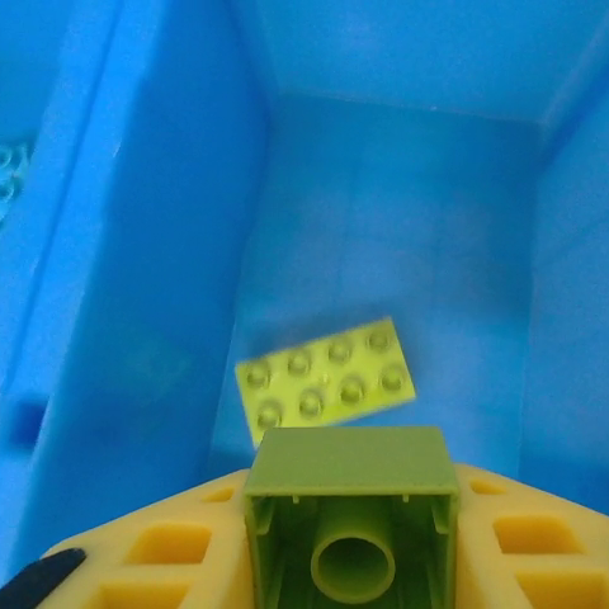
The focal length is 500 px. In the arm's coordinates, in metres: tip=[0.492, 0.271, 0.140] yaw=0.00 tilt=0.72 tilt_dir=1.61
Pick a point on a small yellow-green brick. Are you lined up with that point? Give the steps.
Small yellow-green brick: at (352, 520)
Spot straight below the gripper: (351, 492)
Gap right in the picture ≈ 0.001 m
Gap up in the picture ≈ -0.003 m
Picture right, in the arm's axes = (cos(yaw), sin(yaw)) = (cos(0.00), sin(0.00)) = (1.000, 0.000)
Picture up, in the arm's axes = (-sin(yaw), cos(yaw)) = (0.000, 1.000)
Move = gap right * picture right + gap up * picture up = 0.001 * (1.000, 0.000) + (-0.003) * (0.000, 1.000) = (0.001, -0.003) m
Target = tip + move = (0.492, 0.271) + (0.001, -0.003) = (0.493, 0.268) m
Length of the move = sqrt(0.001^2 + (-0.003)^2) = 0.003 m
Lined up (within 0.02 m)? 0.003 < 0.02, so yes
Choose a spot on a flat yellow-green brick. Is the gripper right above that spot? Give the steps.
Flat yellow-green brick: at (325, 378)
Spot straight below the gripper: (351, 492)
Gap right in the picture ≈ -0.012 m
Gap up in the picture ≈ 0.033 m
Picture right, in the arm's axes = (cos(yaw), sin(yaw)) = (cos(0.00), sin(0.00)) = (1.000, 0.000)
Picture up, in the arm's axes = (-sin(yaw), cos(yaw)) = (0.000, 1.000)
Move = gap right * picture right + gap up * picture up = -0.012 * (1.000, 0.000) + 0.033 * (0.000, 1.000) = (-0.012, 0.033) m
Target = tip + move = (0.492, 0.271) + (-0.012, 0.033) = (0.480, 0.304) m
Length of the move = sqrt((-0.012)^2 + 0.033^2) = 0.035 m
Lined up (within 0.02 m)? 0.035 >= 0.02, so no
